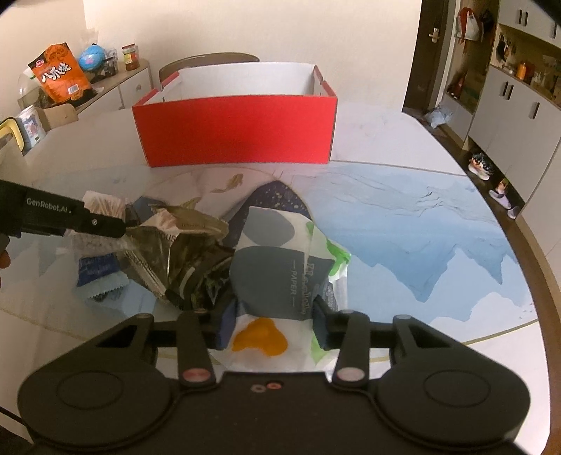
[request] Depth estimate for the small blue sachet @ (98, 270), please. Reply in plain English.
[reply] I'd say 19.1 cm.
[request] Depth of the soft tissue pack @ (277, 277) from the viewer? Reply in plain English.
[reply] It's 14.2 cm away.
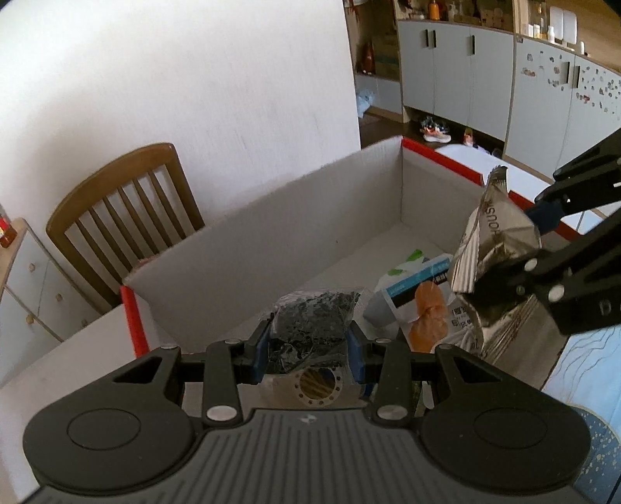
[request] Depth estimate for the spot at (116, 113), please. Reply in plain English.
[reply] I'd say 62.7 cm.
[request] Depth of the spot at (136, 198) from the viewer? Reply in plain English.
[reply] It's 78.1 cm away.
